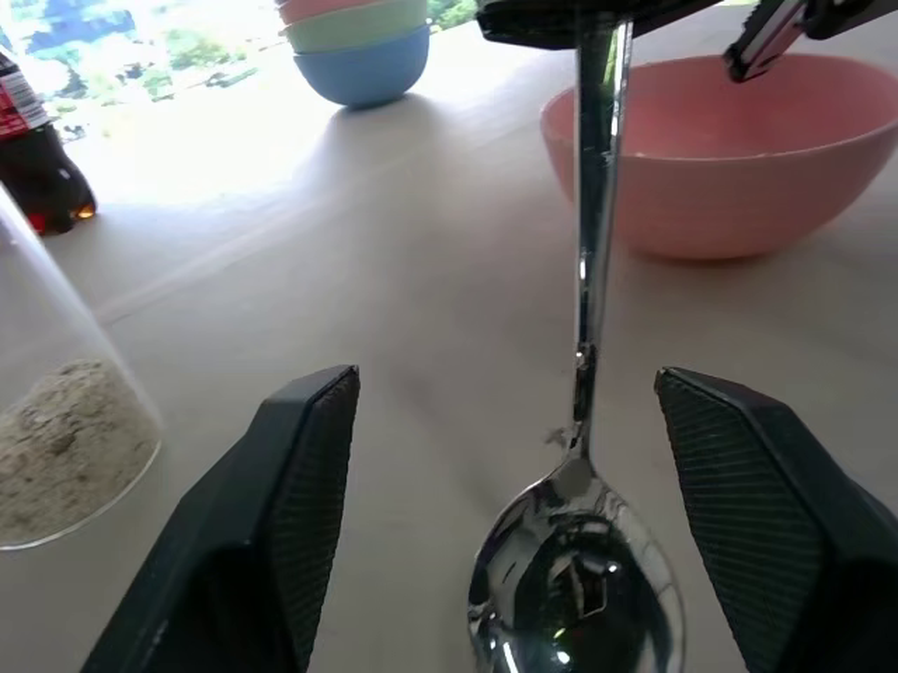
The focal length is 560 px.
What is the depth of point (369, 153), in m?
0.417
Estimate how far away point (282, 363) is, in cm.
22.3
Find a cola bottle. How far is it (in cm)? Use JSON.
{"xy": [38, 174], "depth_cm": 36.6}
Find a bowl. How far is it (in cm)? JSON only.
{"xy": [369, 76], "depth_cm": 48.3}
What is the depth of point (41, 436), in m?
0.157
